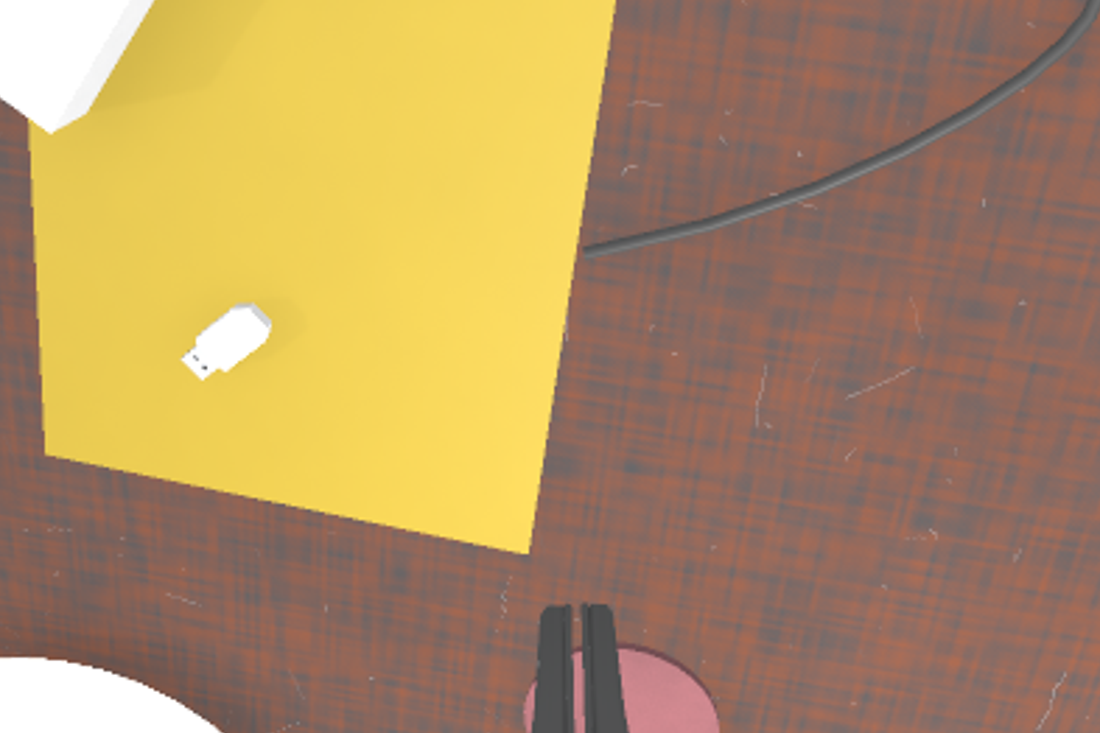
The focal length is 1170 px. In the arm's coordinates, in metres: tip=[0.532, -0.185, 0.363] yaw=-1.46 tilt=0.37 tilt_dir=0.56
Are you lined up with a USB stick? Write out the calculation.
USB stick: at (228, 339)
Going straight down, the gripper lands at: (704, 20)
Gap right in the picture: about -0.183 m
Gap up in the picture: about -0.127 m
Picture right, in the arm's axes = (cos(yaw), sin(yaw)) = (cos(-1.46), sin(-1.46)) = (0.111, -0.994)
Picture up, in the arm's axes = (-sin(yaw), cos(yaw)) = (0.994, 0.111)
Move = gap right * picture right + gap up * picture up = -0.183 * (0.111, -0.994) + (-0.127) * (0.994, 0.111) = (-0.147, 0.168) m
New position = tip + move = (0.532, -0.185) + (-0.147, 0.168) = (0.385, -0.017) m
Length of the move = sqrt((-0.147)^2 + 0.168^2) = 0.223 m
Lined up (within 0.02 m)? 0.223 >= 0.02, so no
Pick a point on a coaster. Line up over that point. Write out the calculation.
Coaster: at (656, 717)
Going straight down, the gripper lands at: (704, 20)
Gap right in the picture: about -0.015 m
Gap up in the picture: about -0.307 m
Picture right, in the arm's axes = (cos(yaw), sin(yaw)) = (cos(-1.46), sin(-1.46)) = (0.111, -0.994)
Picture up, in the arm's axes = (-sin(yaw), cos(yaw)) = (0.994, 0.111)
Move = gap right * picture right + gap up * picture up = -0.015 * (0.111, -0.994) + (-0.307) * (0.994, 0.111) = (-0.307, -0.019) m
New position = tip + move = (0.532, -0.185) + (-0.307, -0.019) = (0.225, -0.204) m
Length of the move = sqrt((-0.307)^2 + (-0.019)^2) = 0.308 m
Already lined up (within 0.02 m)? 0.308 >= 0.02, so no
